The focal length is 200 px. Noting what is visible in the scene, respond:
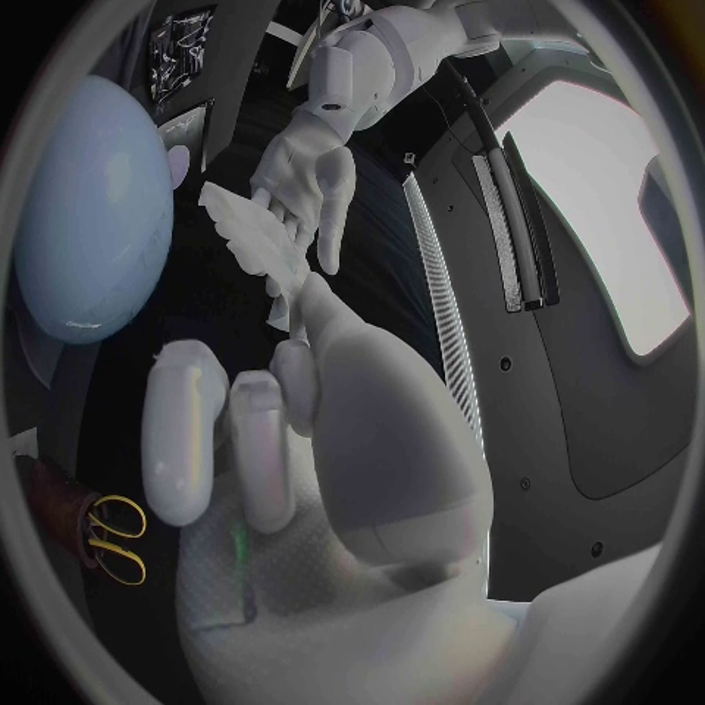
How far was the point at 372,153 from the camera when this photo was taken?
217.2cm

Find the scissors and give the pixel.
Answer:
(112, 548)

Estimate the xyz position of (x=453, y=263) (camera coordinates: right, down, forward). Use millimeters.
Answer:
(984, -659, 1618)

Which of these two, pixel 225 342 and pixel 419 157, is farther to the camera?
pixel 419 157

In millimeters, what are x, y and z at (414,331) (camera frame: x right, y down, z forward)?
(489, -121, 1377)

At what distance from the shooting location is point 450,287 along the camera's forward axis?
1607 mm

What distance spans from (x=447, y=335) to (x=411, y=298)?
1.313 feet

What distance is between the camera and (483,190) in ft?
1.260

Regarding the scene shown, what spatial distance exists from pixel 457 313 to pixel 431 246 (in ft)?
2.292

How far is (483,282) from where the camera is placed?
134.7 cm

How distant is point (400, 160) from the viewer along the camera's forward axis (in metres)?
2.238

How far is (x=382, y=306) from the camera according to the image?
1.219 metres

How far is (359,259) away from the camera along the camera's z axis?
1.203 meters

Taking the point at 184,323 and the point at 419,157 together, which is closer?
the point at 184,323

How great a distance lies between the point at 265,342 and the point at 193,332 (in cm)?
24.8

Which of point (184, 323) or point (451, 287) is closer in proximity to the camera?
point (184, 323)

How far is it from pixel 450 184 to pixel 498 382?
1.778m

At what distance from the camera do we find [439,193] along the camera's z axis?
6.043 ft
